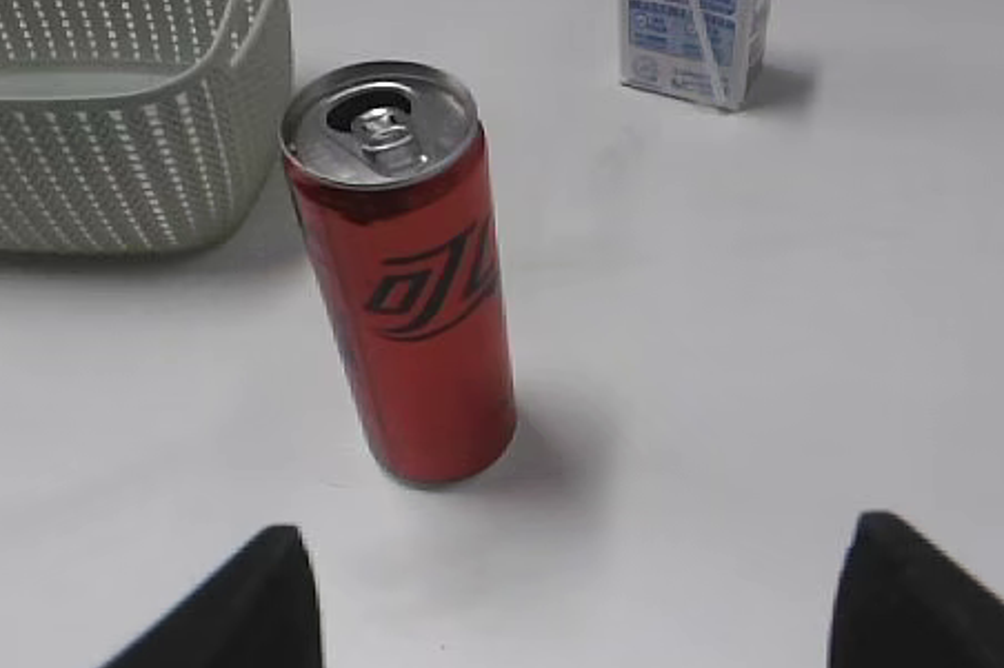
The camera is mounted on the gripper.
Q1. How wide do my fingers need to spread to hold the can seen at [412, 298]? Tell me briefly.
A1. 5 centimetres wide.

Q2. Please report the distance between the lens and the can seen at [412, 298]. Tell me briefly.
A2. About 31 centimetres from the camera.

